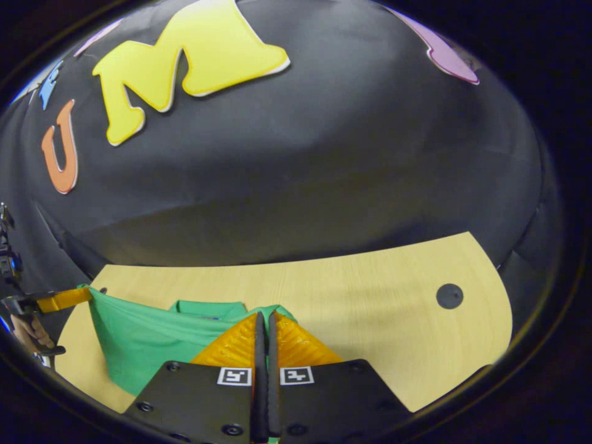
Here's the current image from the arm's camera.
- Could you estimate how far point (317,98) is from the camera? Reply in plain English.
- Roughly 0.197 m from the viewpoint.
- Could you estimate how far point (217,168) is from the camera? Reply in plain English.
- Roughly 0.254 m from the viewpoint.
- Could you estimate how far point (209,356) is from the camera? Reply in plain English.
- Roughly 0.069 m from the viewpoint.
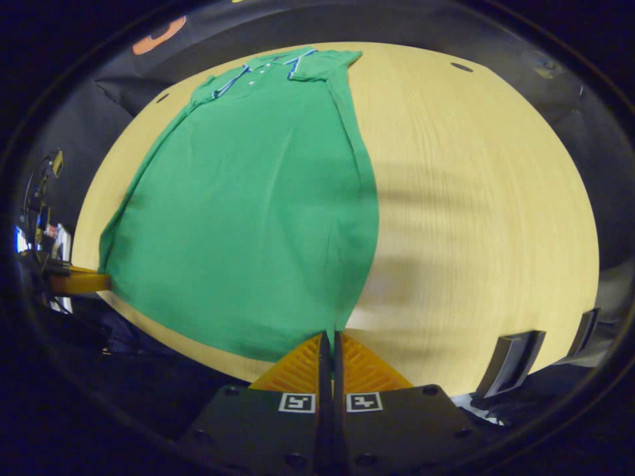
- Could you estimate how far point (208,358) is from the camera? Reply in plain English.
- Roughly 0.146 m from the viewpoint.
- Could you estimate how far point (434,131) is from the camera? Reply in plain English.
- Roughly 0.164 m from the viewpoint.
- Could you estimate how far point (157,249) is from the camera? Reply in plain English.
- Roughly 0.181 m from the viewpoint.
